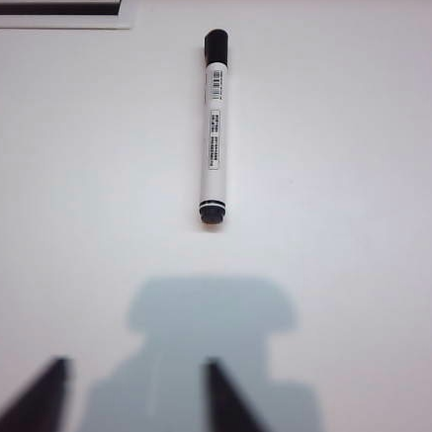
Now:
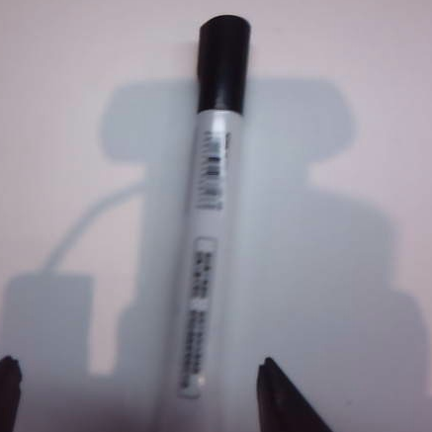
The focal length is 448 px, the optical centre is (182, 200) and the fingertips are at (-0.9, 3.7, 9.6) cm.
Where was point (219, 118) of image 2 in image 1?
[217, 65]
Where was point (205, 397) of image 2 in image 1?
[220, 169]
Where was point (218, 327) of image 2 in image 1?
[224, 144]
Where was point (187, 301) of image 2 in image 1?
[209, 134]
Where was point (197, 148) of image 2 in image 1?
[207, 80]
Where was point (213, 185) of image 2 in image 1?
[216, 90]
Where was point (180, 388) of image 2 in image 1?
[209, 166]
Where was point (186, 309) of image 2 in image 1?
[209, 137]
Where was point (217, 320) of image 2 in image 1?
[224, 141]
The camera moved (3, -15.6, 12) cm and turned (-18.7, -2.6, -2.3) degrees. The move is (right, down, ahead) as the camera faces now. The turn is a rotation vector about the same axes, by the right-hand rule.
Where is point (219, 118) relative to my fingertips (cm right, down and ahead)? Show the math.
In image 1: (217, 65)
Lens distortion: small
With the camera's turn undone = (217, 65) rotated by (18.7, 2.6, 2.3) degrees = (255, -118)
Disparity in y = -118 - 118 = -236 px
Pixels from centre = -118 - 200 = -318 px
Depth = (focal length · move down - pixels from centre · move ahead) / disparity = (448 · (-15.6) - (-318) · 12) / (-236) = (-6988.8 - (-3816)) / (-236) = -3172.8 / (-236) = 13.4 cm
Right of the camera = (x - centre x) · depth / focal length = (219 - 182) · 13.4 / 448 = 1.1 cm
Down from the camera = (y - centre y) · depth / focal length = (118 - 200) · 13.4 / 448 = -2.5 cm
Offset = (right, down, depth) - fingertips = (1.1, -2.5, 13.4) - (-0.9, 3.7, 9.6) = (2.0, -6.2, 3.8) cm
Would the fingertips close on that exact spot? no
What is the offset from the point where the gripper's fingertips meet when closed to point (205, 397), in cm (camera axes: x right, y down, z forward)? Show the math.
In image 1: (220, 169)
Lens distortion: small
With the camera's turn undone = (220, 169) rotated by (18.7, 2.6, 2.3) degrees = (249, 15)
Disparity in y = 15 - 397 = -382 px
Pixels from centre = 15 - 200 = -185 px
Depth = (focal length · move down - pixels from centre · move ahead) / disparity = (448 · (-15.6) - (-185) · 12) / (-382) = (-6988.8 - (-2220)) / (-382) = -4768.8 / (-382) = 12.5 cm
Right of the camera = (x - centre x) · depth / focal length = (205 - 182) · 12.5 / 448 = 0.6 cm
Down from the camera = (y - centre y) · depth / focal length = (397 - 200) · 12.5 / 448 = 5.5 cm
Offset = (right, down, depth) - fingertips = (0.6, 5.5, 12.5) - (-0.9, 3.7, 9.6) = (1.5, 1.8, 2.9) cm
Would the fingertips close on that exact spot? no
